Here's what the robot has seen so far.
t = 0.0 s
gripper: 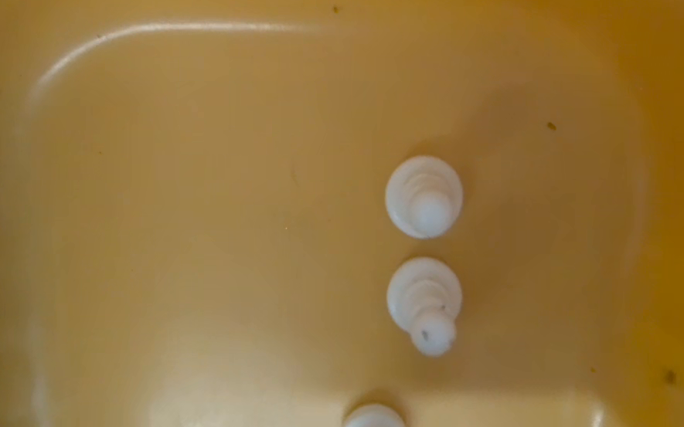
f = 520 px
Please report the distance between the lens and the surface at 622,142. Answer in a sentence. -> That's 0.102 m.
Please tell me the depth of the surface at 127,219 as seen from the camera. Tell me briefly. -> 0.116 m.
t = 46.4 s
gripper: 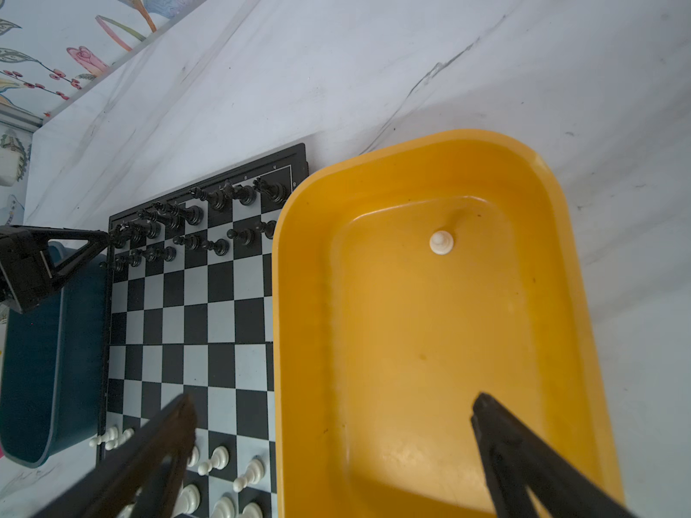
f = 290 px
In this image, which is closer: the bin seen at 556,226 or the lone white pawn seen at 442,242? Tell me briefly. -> Looks like the bin.
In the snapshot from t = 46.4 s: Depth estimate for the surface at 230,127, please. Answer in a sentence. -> Its depth is about 0.320 m.
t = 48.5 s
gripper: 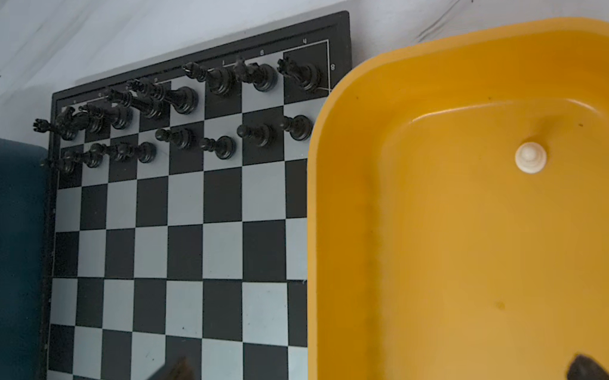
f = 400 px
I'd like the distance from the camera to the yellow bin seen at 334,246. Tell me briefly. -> 0.213 m, roughly.
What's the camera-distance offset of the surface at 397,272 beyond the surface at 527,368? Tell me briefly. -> By about 0.041 m.
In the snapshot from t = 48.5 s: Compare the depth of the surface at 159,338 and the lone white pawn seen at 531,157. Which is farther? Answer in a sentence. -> The surface at 159,338 is deeper.
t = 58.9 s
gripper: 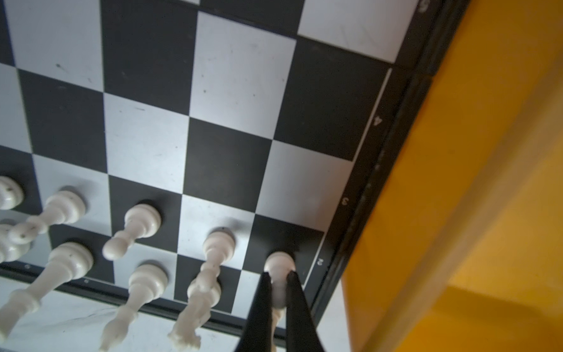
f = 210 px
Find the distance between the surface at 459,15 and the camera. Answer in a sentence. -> The camera is 0.068 m from the surface at 459,15.
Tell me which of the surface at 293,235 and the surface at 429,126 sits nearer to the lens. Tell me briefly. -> the surface at 429,126
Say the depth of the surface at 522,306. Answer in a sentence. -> It's about 0.141 m away.
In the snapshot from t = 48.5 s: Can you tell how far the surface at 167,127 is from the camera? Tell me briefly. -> Looks like 0.334 m.
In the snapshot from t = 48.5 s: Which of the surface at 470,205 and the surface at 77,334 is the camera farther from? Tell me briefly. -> the surface at 77,334
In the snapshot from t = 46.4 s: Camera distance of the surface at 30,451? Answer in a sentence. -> That's 0.350 m.
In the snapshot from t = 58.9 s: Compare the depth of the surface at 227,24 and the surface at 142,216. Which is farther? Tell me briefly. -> Farther: the surface at 142,216
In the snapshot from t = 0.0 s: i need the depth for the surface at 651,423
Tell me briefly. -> Approximately 0.102 m.
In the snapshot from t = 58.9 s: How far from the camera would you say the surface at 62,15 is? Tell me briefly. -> Depth: 0.072 m.
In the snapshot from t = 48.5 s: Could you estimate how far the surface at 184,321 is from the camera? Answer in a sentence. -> I'd estimate 0.312 m.
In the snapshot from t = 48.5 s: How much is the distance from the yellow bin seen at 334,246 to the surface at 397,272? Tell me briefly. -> ~0.052 m
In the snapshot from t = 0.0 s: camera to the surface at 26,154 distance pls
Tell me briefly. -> 0.114 m, roughly.
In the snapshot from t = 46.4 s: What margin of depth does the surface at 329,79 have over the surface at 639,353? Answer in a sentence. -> It's 0.101 m deeper.
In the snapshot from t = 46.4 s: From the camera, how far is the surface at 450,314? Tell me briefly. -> Looks like 0.204 m.
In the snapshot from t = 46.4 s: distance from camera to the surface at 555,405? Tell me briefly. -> 0.169 m or so.
